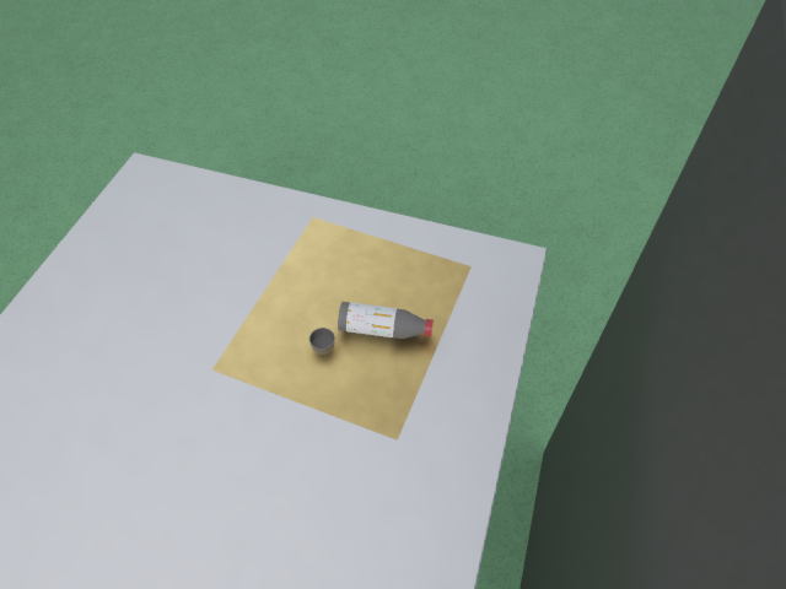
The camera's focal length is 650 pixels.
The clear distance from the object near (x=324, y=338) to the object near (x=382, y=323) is 0.4 inches.
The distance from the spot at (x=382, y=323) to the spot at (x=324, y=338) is 4.3 inches.
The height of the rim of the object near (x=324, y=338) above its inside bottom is 0.7 inches.
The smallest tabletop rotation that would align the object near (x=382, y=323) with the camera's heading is 83 deg.
